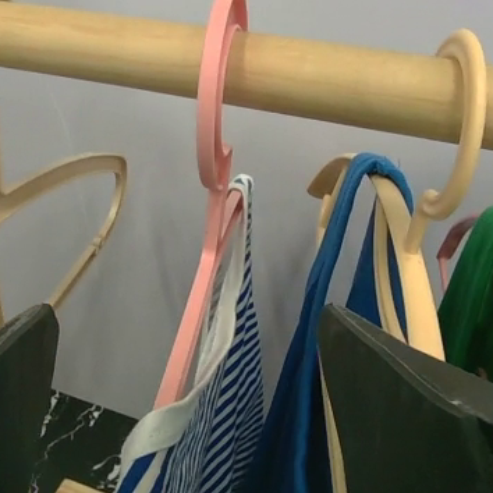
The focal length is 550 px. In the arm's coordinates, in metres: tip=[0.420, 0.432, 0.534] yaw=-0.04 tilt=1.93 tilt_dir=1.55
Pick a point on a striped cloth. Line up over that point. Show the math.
Striped cloth: pixel (187, 454)
Spot straight below the gripper: (176, 462)
Gap right in the picture ≈ 0.003 m
Gap up in the picture ≈ 0.017 m
Picture right, in the arm's axes = (cos(yaw), sin(yaw)) = (cos(-0.04), sin(-0.04)) = (0.999, -0.040)
Picture up, in the arm's axes = (-sin(yaw), cos(yaw)) = (0.040, 0.999)
Move = gap right × picture right + gap up × picture up = 0.003 × (0.999, -0.040) + 0.017 × (0.040, 0.999) = (0.004, 0.017) m
Target = tip + move = (0.420, 0.432) + (0.004, 0.017) = (0.424, 0.449) m
Length of the move = √(0.004² + 0.017²) = 0.017 m
Lined up to begin with (within 0.02 m)? 0.017 < 0.02, so yes
